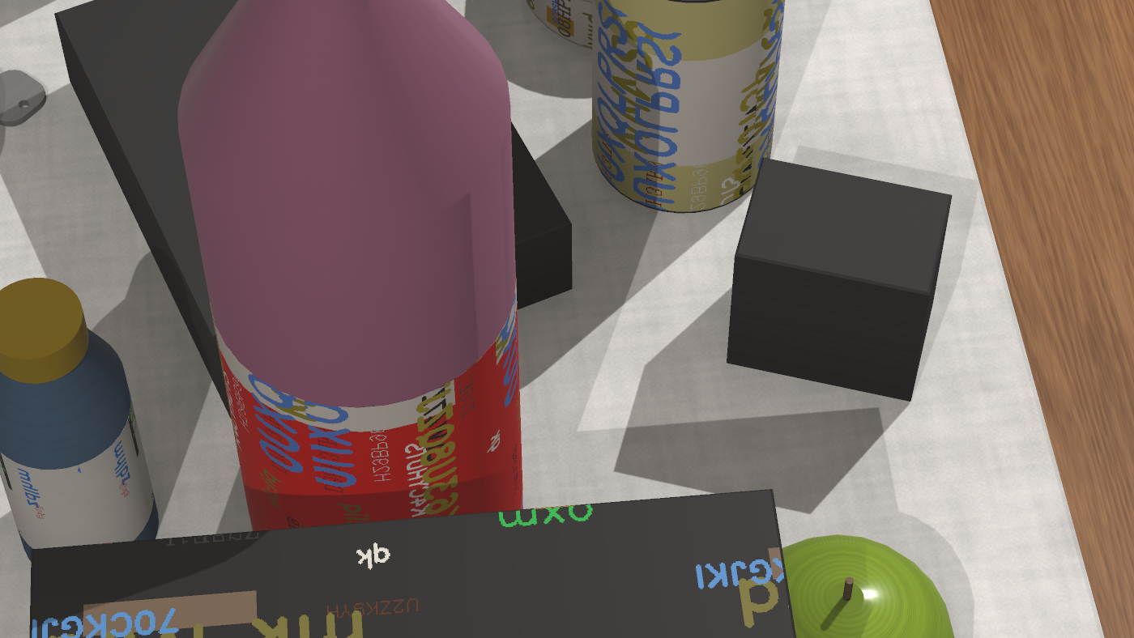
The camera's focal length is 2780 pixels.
1. Identify whichever of the spot at (264, 261) and the spot at (645, 196) lies farther from the camera.
The spot at (645, 196)
2. Distance of the bottle at (67, 426) from the lens (inches)?
33.4 in
3. Work out which of the spot at (153, 202) and the spot at (290, 183) is closer to the camera.
The spot at (290, 183)
4. Depth ordering question: the box at (836, 278) in front of the spot at (498, 11) relative to the camera?
Yes
5. Please report the distance between the lens and the spot at (346, 500). (Unit: inches)
32.1 in
6. what is distance between the box at (836, 278) and the bottle at (67, 426)
(Unit: inches)
10.0 in
7. Report the depth value at the spot at (765, 161). (Unit: inches)
37.0 in
8. In the actual world, the spot at (765, 161) is how far from the spot at (290, 183) (inches)?
10.7 in
